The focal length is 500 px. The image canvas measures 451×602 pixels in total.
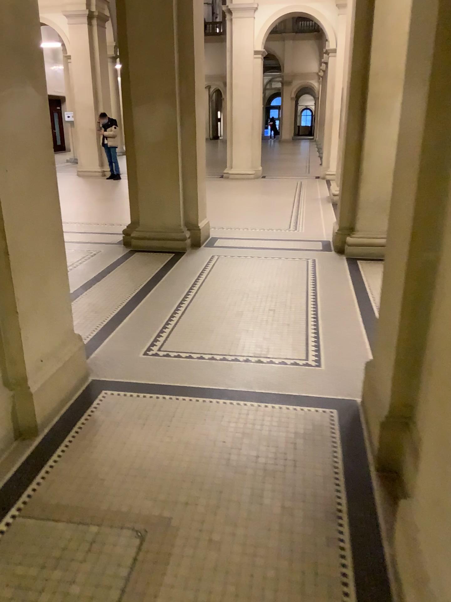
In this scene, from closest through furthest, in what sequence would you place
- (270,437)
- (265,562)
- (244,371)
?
(265,562) < (270,437) < (244,371)

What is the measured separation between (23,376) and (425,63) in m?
2.19

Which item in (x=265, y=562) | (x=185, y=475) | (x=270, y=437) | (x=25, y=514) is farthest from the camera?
(x=270, y=437)

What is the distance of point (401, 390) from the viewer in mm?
2139

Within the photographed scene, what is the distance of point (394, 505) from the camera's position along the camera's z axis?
6.63ft

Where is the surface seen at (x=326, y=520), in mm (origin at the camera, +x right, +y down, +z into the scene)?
(406, 896, 1985)

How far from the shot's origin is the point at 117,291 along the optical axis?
4594 millimetres

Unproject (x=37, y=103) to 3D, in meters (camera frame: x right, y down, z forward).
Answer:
(-0.88, -0.90, 2.34)

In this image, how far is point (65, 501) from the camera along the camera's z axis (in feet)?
6.89

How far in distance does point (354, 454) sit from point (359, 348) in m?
1.21

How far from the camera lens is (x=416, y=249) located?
78.0 inches

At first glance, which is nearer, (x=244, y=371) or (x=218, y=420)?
(x=218, y=420)

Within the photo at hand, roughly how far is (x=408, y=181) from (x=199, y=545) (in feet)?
5.24

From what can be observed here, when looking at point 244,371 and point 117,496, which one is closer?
point 117,496

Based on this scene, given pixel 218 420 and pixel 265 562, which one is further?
pixel 218 420

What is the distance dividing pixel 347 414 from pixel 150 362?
1.33m

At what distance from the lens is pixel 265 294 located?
4.53m

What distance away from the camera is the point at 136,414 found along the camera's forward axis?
2.72 meters

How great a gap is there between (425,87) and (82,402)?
230 centimetres

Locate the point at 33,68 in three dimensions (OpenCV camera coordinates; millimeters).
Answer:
(-890, -1049, 2316)

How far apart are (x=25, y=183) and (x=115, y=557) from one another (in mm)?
1643

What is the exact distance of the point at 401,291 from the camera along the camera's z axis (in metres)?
2.05

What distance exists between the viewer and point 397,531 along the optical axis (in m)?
1.77
